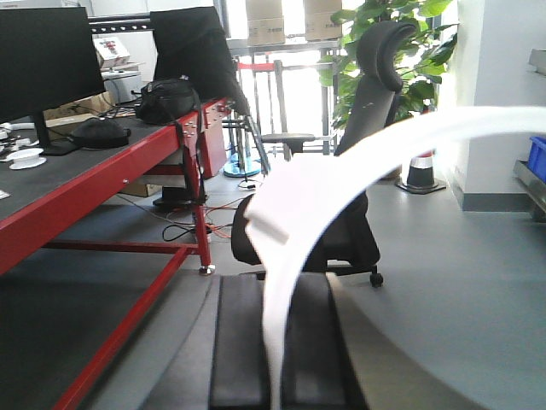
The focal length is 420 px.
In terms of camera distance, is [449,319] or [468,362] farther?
[449,319]

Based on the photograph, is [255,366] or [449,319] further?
[449,319]

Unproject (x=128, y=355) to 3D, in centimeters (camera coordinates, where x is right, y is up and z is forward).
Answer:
(-55.6, -63.3, 162.7)

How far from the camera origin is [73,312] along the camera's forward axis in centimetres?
190.6

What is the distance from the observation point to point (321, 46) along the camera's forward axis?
2894mm

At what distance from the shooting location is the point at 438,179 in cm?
284.1

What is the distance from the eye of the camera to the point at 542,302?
66.01 inches

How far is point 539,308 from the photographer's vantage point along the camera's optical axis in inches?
64.89

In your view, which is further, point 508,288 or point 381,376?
point 508,288

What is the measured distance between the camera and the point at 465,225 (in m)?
2.280

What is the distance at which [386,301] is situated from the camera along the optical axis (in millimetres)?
1778

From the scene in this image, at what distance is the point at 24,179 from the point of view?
122.4 centimetres

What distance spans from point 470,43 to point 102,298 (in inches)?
90.37

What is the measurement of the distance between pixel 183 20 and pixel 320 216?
208.4 cm

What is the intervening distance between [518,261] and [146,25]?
6.725ft

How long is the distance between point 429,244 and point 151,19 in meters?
1.738

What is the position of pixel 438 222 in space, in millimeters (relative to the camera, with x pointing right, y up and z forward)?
(916, -174, 2338)

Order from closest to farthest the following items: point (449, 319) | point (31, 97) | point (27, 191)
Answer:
point (27, 191) → point (31, 97) → point (449, 319)

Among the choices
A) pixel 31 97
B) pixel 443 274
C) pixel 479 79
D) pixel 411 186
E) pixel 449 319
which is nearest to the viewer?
pixel 31 97

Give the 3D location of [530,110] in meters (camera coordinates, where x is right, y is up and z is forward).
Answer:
(0.050, 0.016, 0.082)

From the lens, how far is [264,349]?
8.1 centimetres

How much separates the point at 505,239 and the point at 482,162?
434 millimetres

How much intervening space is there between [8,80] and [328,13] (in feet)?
7.066
